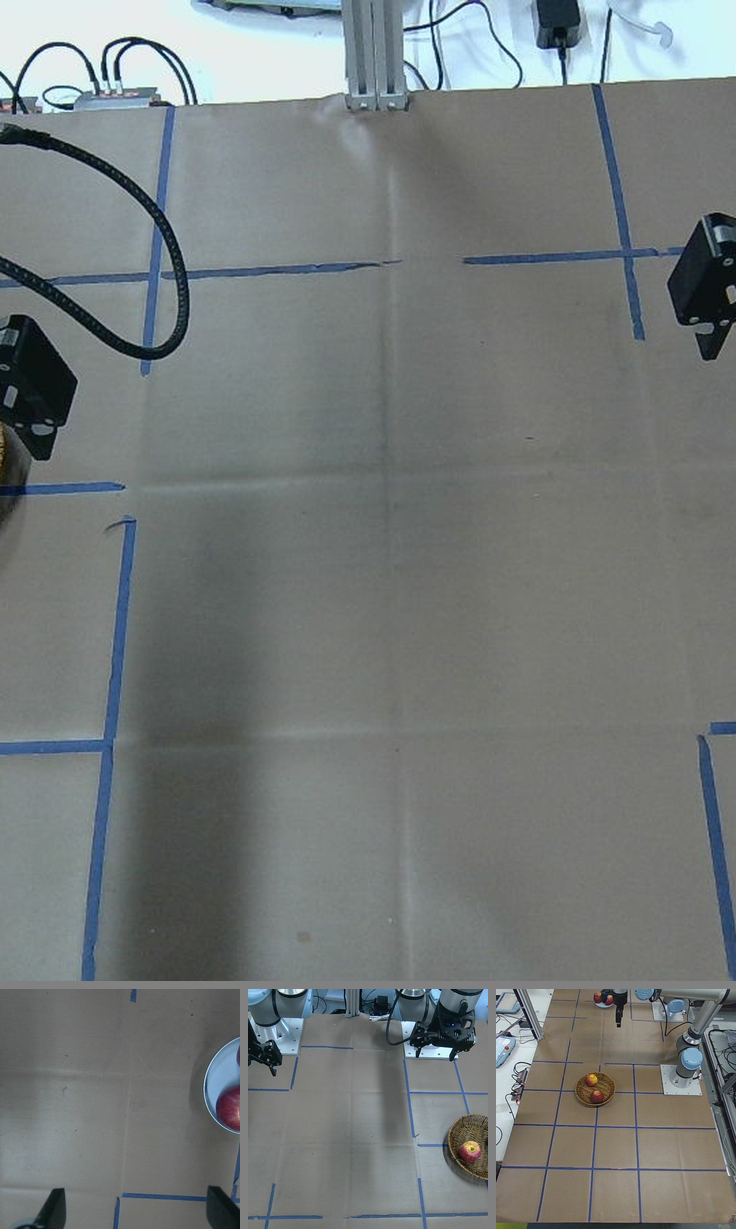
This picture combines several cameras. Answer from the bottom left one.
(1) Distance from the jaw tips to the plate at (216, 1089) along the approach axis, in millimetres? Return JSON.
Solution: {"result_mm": 284}
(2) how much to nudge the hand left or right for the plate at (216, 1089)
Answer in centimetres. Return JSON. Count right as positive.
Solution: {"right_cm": 17.1}
